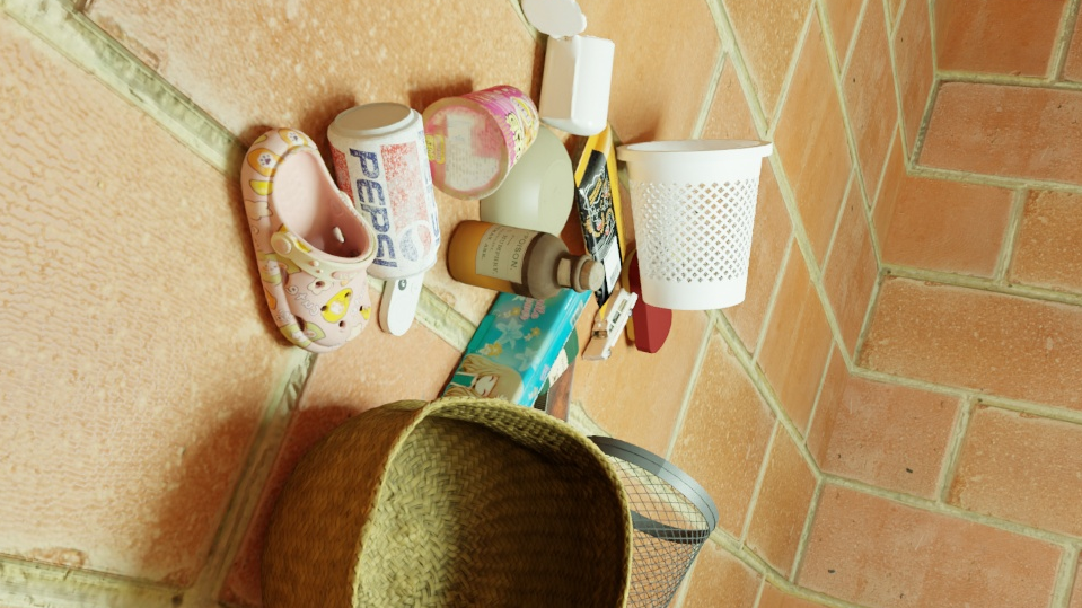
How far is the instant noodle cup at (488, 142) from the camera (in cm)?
99.0
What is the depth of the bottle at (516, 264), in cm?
104.2
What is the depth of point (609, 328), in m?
1.379
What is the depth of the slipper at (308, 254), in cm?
82.4
